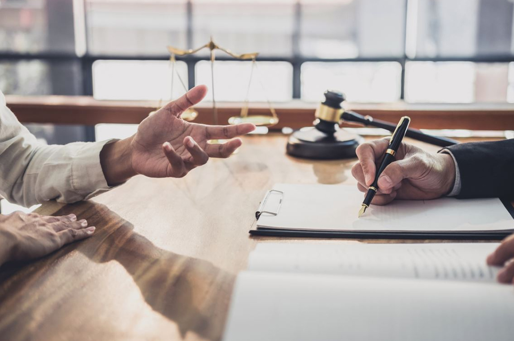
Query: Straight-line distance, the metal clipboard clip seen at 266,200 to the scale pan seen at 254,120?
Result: 469 millimeters.
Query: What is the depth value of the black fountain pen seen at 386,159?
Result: 850 millimeters.
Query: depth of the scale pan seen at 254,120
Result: 1308 millimeters.
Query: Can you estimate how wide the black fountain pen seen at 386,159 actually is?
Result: 11 millimeters.
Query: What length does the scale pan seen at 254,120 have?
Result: 92 millimeters.
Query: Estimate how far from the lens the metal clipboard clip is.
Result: 858 millimeters.
